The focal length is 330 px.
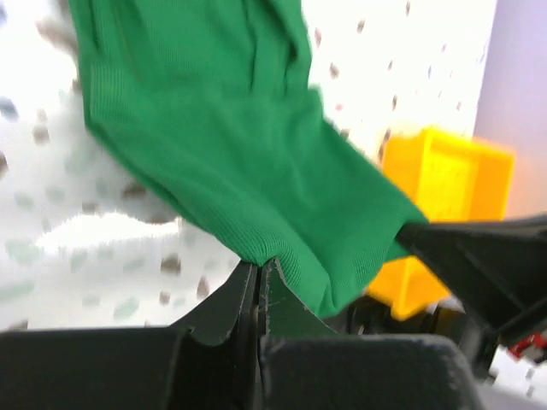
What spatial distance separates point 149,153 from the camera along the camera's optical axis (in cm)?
20.4

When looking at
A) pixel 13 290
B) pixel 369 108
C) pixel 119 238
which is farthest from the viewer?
pixel 369 108

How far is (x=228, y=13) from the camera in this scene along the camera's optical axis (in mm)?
260

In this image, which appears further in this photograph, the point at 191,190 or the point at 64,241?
the point at 64,241

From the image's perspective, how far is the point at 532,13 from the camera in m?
0.611

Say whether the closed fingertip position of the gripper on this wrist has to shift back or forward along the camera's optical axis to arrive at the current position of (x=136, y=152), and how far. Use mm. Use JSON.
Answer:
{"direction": "forward", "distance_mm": 56}

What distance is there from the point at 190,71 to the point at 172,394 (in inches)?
10.08

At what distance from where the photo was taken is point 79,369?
0.031m

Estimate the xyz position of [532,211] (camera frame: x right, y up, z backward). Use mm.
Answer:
(480, -7, -624)

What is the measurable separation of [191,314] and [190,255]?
0.210 metres

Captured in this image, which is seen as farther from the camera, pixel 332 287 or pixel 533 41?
pixel 533 41

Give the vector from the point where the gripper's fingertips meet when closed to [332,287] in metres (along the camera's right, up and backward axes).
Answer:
(0.038, -0.020, -0.038)

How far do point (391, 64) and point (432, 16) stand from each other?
12.6cm

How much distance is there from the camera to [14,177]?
0.199 metres

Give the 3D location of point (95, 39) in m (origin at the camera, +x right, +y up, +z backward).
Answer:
(-0.117, 0.107, -0.210)

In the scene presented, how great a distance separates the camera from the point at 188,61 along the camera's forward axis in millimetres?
248

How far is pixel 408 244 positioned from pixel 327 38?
0.790ft

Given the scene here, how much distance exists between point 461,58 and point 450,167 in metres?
0.184

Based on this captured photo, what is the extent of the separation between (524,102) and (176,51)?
66.7cm

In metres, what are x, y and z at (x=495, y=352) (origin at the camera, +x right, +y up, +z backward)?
(0.259, -0.173, -0.394)

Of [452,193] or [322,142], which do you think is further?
[452,193]

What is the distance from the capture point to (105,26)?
209mm

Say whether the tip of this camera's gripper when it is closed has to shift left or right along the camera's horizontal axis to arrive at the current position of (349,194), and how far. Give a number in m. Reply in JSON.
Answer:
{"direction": "right", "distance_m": 0.062}

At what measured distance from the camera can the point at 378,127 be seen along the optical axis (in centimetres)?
43.4

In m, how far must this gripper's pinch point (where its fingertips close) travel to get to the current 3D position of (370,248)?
0.089

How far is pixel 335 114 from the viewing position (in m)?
0.376

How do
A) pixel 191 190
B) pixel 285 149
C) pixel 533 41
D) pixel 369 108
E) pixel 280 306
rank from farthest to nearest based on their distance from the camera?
pixel 533 41
pixel 369 108
pixel 285 149
pixel 191 190
pixel 280 306
